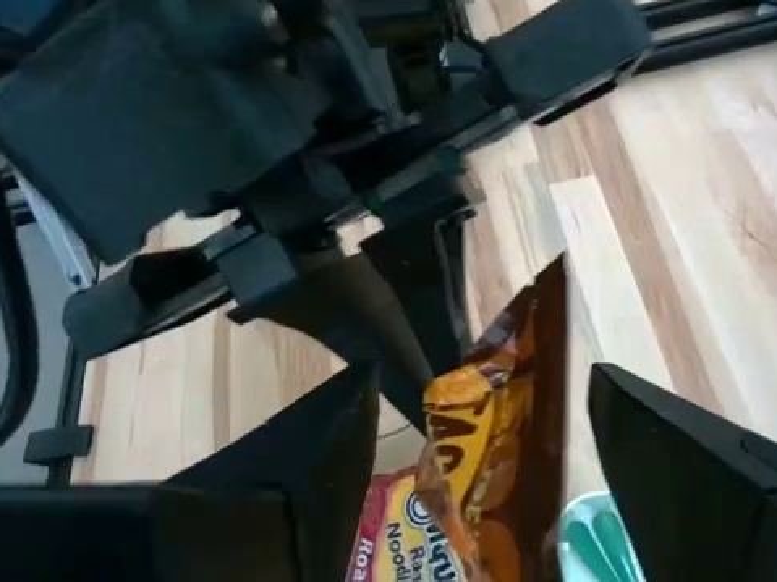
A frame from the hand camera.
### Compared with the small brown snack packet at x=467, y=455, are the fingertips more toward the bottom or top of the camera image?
top

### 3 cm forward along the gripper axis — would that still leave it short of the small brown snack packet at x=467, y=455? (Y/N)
N

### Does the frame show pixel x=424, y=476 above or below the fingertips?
below

